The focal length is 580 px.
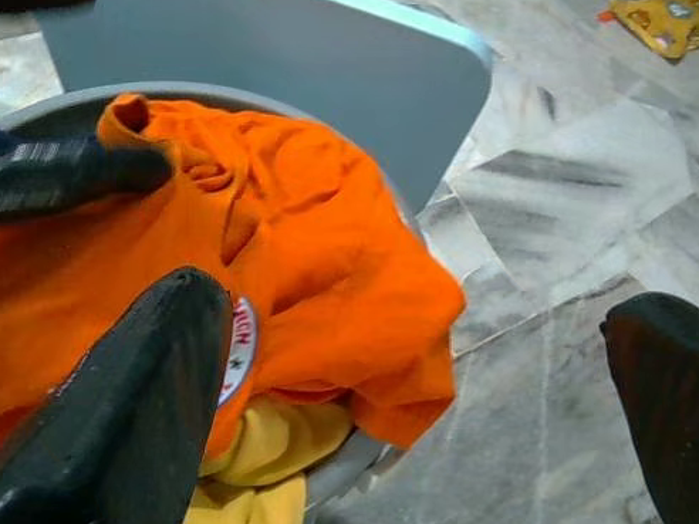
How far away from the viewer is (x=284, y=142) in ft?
1.197

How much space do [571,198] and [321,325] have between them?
1090 mm

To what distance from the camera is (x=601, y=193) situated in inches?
49.64

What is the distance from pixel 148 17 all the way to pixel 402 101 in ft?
0.684

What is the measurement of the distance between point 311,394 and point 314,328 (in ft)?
0.116

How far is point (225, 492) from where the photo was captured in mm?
269

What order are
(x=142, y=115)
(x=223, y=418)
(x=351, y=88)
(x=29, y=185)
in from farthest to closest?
(x=351, y=88) → (x=142, y=115) → (x=223, y=418) → (x=29, y=185)

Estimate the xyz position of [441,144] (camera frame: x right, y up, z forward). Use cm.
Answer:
(7.7, 9.8, 47.9)

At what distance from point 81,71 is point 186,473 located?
514 mm

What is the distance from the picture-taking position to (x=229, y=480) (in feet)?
0.874

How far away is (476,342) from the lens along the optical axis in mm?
1012

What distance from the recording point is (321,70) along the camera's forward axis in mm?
456

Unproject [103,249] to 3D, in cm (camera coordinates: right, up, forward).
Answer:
(-10.7, 0.5, 25.0)

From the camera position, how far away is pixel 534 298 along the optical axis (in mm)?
1081

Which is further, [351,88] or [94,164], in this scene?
[351,88]

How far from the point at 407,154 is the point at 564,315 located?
705mm

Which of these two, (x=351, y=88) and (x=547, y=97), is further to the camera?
(x=547, y=97)

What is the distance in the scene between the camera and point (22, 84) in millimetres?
1207

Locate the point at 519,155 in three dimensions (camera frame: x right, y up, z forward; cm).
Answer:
(38.3, 23.9, 128.8)

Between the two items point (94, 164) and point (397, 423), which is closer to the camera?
point (94, 164)

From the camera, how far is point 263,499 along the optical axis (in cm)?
27.0

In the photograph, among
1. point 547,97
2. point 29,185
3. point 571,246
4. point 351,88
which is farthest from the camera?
point 547,97

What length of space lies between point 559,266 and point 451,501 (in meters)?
0.527
